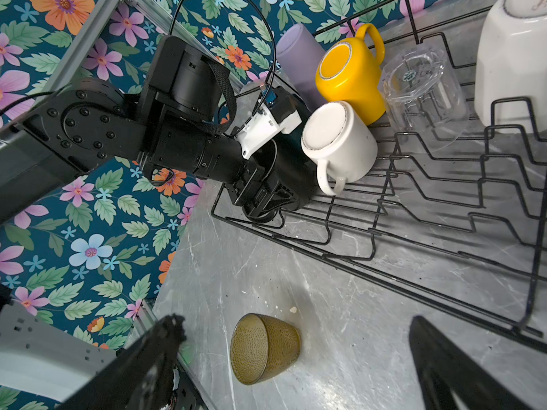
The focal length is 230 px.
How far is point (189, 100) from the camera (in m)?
0.242
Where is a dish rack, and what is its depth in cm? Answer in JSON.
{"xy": [477, 191], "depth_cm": 26.7}
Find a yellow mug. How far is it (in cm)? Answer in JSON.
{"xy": [348, 70], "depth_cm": 29.6}
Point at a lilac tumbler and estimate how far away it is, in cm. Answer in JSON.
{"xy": [301, 52], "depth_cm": 36.1}
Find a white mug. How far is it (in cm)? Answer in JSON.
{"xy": [338, 142], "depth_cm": 28.7}
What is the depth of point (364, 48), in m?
0.295
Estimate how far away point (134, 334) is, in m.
0.668
